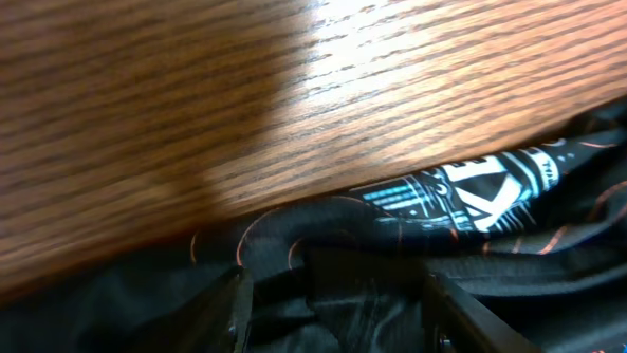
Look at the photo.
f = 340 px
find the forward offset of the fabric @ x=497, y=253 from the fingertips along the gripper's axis 0.5 in.
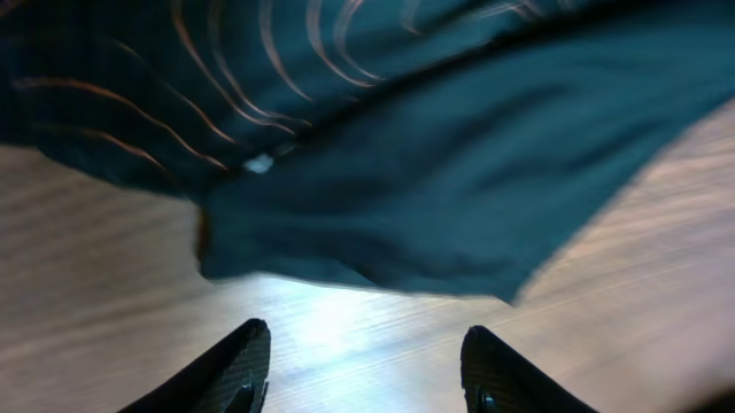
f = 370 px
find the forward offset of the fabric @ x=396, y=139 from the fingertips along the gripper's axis 2.2 in.
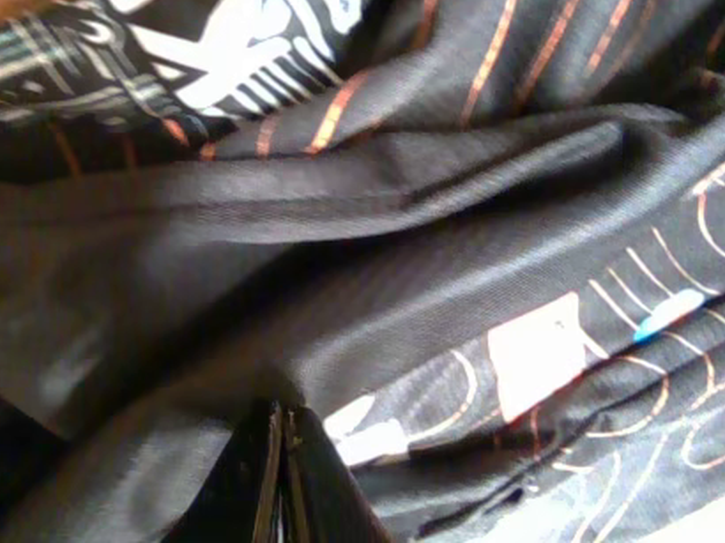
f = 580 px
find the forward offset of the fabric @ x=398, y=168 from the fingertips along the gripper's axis 0.6 in.
